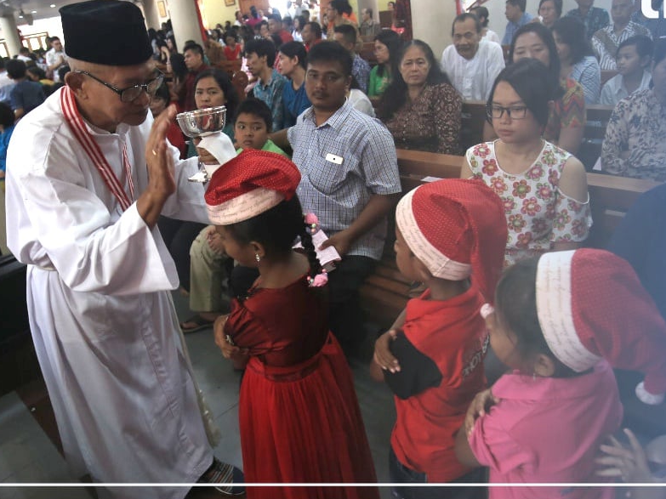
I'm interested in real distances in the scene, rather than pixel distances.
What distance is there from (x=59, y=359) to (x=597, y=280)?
54.4 inches

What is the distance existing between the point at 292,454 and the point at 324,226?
0.52m

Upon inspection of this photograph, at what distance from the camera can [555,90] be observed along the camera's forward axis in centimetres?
65

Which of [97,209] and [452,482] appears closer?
[452,482]

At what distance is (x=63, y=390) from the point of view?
1.41 m

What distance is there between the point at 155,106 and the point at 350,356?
232 centimetres

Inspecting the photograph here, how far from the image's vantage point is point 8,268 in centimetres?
216

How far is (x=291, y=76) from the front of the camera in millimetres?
3349

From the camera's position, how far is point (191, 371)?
5.34ft

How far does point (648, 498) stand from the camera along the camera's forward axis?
640 millimetres

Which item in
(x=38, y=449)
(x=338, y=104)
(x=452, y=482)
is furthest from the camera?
(x=38, y=449)

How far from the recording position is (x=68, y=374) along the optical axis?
4.58ft

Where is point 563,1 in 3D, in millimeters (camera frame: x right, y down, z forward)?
(290, -317, 644)

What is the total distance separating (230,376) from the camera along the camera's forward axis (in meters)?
1.79

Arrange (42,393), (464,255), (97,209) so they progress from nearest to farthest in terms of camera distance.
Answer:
(464,255), (97,209), (42,393)

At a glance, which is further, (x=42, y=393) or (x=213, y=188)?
(x=42, y=393)

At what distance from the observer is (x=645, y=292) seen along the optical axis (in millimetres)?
577

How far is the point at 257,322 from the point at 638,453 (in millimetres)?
693

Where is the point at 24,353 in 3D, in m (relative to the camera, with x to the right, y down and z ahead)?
(-1.50, 0.50, 2.27)

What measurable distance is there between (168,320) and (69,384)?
34 cm

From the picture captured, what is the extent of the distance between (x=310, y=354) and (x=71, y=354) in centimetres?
75

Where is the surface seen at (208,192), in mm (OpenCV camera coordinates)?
(-245, -112, 935)

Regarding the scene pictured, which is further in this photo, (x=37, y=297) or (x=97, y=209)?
(x=37, y=297)
